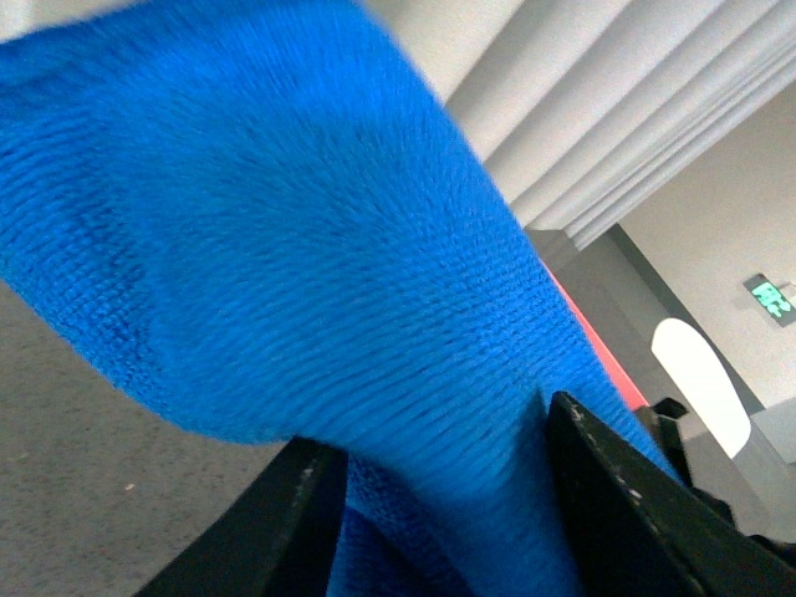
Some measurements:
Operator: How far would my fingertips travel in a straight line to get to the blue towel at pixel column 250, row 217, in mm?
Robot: The blue towel at pixel column 250, row 217 sits 53 millimeters from the gripper's fingertips.
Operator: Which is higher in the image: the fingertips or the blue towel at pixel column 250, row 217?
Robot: In the image, the blue towel at pixel column 250, row 217 appears higher than the fingertips.
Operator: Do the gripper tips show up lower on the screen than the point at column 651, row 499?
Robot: No.
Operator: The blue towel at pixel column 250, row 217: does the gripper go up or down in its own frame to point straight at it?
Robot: To aim directly at the blue towel at pixel column 250, row 217, the end effector must shift, in its own frame, up.
